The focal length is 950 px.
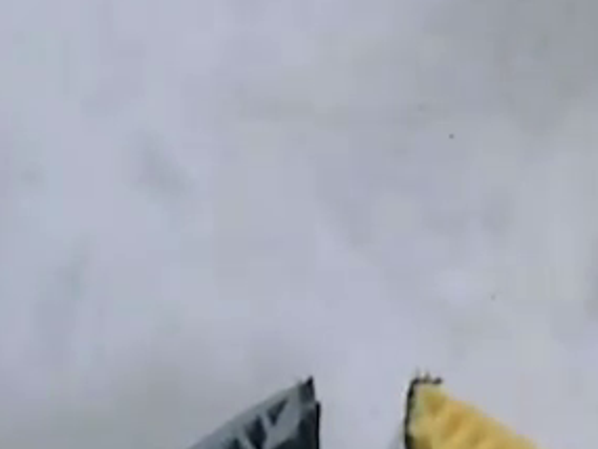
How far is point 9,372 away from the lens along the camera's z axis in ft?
0.571

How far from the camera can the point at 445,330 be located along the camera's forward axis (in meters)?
0.162

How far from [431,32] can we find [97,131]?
68 millimetres

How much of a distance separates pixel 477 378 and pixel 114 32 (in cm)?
10.1

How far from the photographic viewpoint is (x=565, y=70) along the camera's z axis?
6.90 inches

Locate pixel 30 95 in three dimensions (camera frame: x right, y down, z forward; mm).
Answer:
(-53, -26, 194)

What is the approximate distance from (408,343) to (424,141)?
0.127 feet

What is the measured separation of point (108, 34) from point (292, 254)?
0.062 meters

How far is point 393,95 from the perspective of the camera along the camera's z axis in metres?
0.180

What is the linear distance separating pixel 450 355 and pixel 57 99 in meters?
0.093

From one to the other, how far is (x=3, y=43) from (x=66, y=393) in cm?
7.5

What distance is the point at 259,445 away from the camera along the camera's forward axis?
0.391ft

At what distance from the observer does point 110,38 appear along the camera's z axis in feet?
0.642

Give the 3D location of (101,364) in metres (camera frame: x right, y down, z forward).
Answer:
(-0.035, 0.025, 0.171)

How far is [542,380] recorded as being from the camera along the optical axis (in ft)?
0.510

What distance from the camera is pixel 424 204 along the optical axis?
17.1 cm

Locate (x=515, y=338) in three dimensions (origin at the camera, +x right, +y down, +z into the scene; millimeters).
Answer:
(37, 20, 159)

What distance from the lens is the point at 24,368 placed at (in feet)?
0.570
